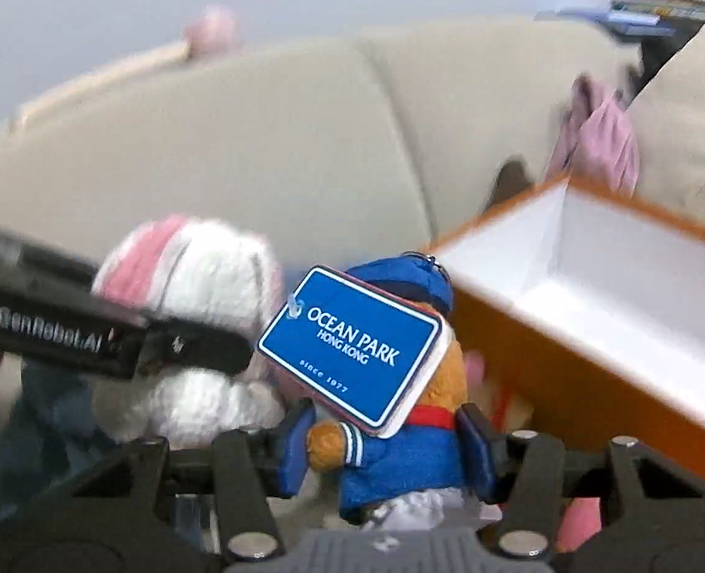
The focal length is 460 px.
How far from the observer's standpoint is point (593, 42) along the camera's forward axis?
664 mm

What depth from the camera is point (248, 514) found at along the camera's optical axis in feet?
0.210

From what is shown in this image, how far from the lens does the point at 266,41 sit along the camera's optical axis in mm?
599

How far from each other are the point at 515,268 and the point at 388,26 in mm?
372

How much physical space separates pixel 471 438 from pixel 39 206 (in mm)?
411

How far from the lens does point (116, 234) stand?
0.374 m

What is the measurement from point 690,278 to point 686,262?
0.050ft

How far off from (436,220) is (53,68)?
0.539 m

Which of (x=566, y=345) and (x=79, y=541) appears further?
(x=566, y=345)

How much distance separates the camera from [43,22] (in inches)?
16.68

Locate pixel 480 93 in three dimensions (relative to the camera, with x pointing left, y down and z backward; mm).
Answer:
(-160, -250, -544)

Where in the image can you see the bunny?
(212, 274)

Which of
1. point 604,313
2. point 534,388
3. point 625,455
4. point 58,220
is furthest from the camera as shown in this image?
point 604,313

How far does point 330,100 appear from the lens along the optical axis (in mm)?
468

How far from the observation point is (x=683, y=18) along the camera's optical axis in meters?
0.784

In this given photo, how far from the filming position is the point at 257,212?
1.402ft

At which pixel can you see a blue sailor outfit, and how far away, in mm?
[398,441], 118 mm

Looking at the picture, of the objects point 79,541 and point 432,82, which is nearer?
point 79,541

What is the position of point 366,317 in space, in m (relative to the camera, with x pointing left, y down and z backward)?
(-0.004, 0.009, -0.135)
